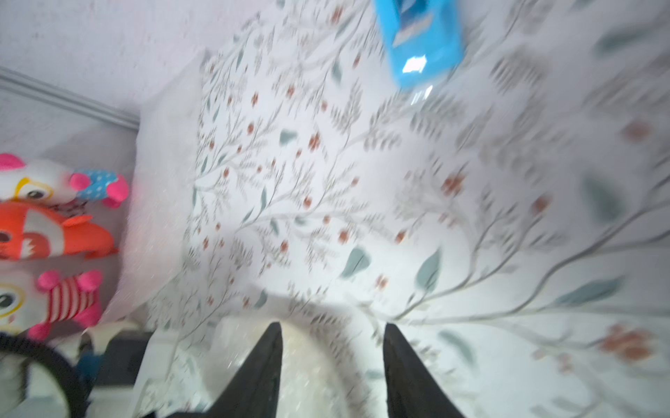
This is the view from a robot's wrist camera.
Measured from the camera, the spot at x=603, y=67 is 12.8 centimeters away.
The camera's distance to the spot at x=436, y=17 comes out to 14.5 centimeters.
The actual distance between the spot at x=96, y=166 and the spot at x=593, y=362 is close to 90.8 centimeters.
